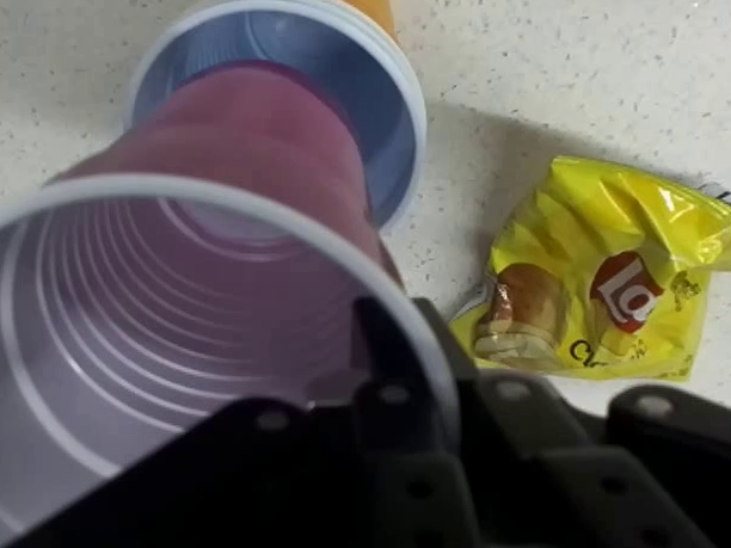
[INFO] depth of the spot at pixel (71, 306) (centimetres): 18.4
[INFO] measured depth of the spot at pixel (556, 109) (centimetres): 38.3
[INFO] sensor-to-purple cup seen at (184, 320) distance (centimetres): 21.2
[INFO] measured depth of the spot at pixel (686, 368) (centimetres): 44.0
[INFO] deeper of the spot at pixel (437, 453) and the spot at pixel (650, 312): spot at pixel (650, 312)
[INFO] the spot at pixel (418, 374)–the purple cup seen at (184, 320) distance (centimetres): 9.1
